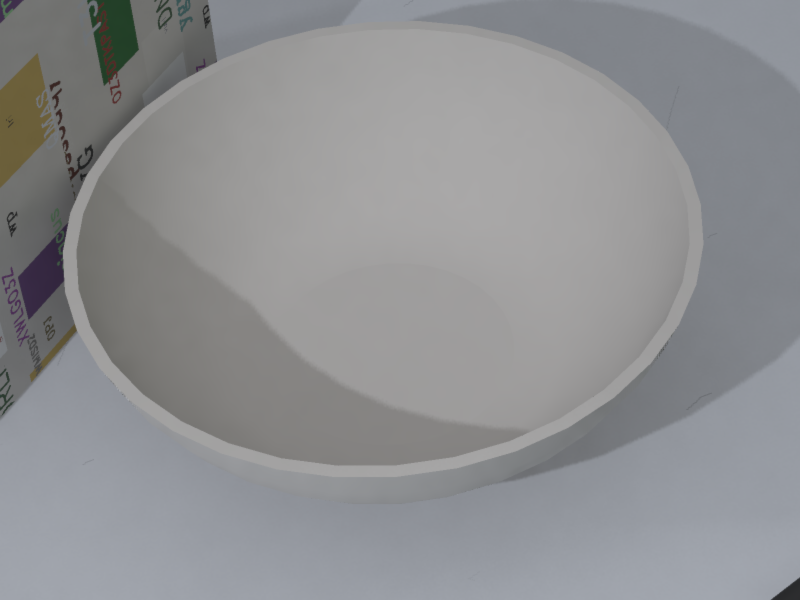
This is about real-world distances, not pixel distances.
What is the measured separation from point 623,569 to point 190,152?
0.480ft

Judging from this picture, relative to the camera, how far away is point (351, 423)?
539 mm

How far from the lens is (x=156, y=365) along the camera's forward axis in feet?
1.752

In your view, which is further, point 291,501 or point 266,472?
point 291,501

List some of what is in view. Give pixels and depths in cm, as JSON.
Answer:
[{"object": "bowl", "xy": [383, 258], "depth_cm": 57.5}]

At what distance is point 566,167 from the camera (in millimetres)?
565

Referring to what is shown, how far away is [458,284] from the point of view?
0.568m

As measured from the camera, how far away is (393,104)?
1.898 feet

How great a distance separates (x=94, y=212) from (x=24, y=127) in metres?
0.029

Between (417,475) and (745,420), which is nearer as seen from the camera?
(417,475)

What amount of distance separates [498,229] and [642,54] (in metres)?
0.083

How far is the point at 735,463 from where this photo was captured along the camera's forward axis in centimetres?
53.0

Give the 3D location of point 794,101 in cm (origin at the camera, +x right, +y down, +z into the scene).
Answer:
(10.3, -5.2, 61.1)

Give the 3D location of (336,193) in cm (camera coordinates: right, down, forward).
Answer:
(-1.6, -2.6, 58.0)

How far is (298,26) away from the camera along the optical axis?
643 millimetres

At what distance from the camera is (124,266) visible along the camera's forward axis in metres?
0.544

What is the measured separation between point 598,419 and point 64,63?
0.470 feet

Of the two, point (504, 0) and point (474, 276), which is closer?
point (474, 276)
